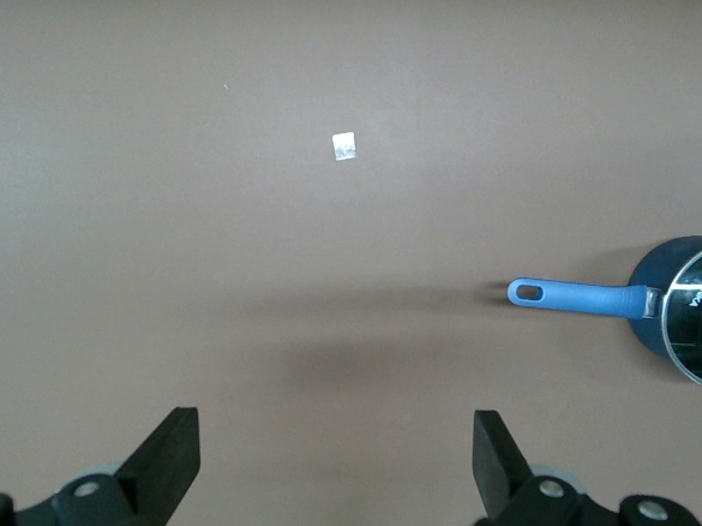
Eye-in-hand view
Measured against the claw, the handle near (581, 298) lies right.
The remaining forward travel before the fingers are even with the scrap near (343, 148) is forty-one centimetres.
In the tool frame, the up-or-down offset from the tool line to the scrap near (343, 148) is fourteen centimetres up.
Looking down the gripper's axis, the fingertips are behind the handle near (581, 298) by thirty-two centimetres.
